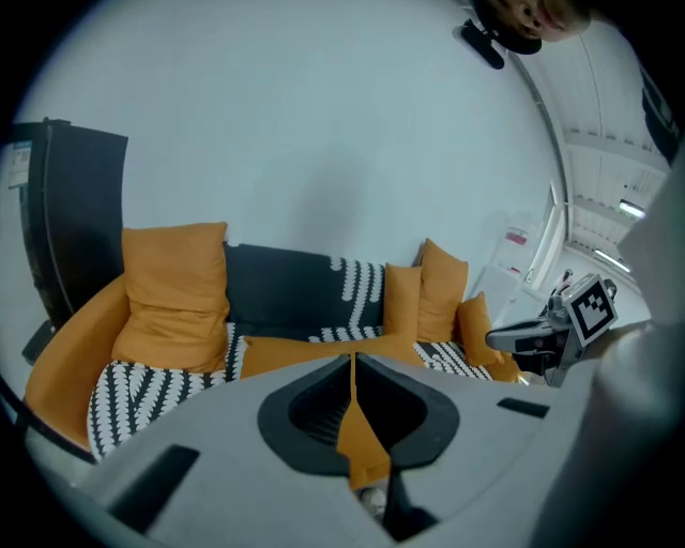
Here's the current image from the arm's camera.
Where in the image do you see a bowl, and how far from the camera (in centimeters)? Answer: Can't see any bowl
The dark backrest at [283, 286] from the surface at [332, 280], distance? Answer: 18.8 cm
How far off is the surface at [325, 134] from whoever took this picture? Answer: 45.2 cm
